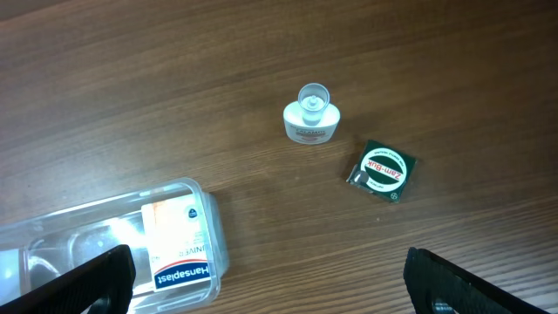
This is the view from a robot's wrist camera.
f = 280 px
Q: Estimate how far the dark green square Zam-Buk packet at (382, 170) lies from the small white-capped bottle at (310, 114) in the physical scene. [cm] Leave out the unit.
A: 13.6
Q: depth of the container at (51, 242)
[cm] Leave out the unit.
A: 40.8
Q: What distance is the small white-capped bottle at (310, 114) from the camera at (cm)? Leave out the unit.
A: 28.8
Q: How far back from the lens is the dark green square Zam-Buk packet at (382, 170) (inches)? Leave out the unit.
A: 14.1
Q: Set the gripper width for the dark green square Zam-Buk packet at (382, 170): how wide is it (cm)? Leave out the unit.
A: 6.2
